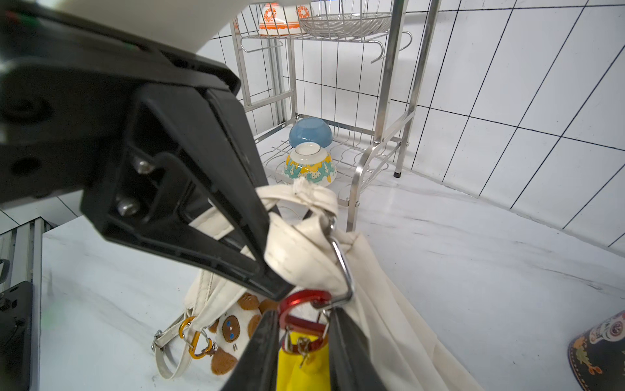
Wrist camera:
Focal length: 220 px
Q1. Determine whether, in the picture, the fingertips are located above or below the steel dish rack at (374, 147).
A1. below

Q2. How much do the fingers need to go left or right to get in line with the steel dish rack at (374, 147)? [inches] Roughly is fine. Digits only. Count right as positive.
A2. +4

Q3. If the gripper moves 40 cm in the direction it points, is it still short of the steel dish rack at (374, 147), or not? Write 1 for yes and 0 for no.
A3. 0

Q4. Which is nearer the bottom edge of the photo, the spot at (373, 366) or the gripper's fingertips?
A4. the spot at (373, 366)

